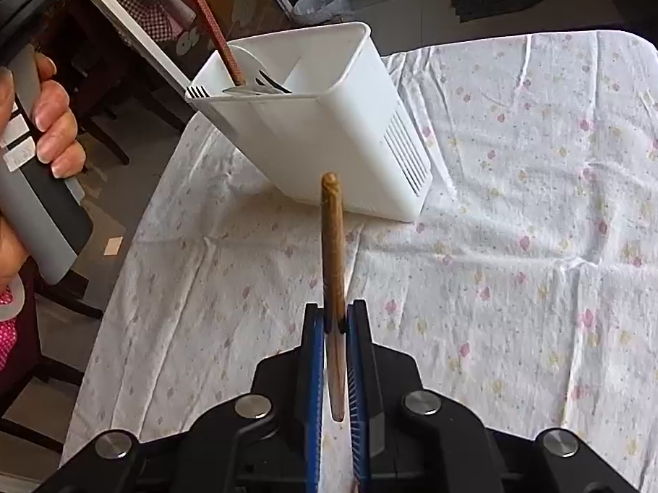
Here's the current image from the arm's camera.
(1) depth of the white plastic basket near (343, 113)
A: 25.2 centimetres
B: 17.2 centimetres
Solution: A
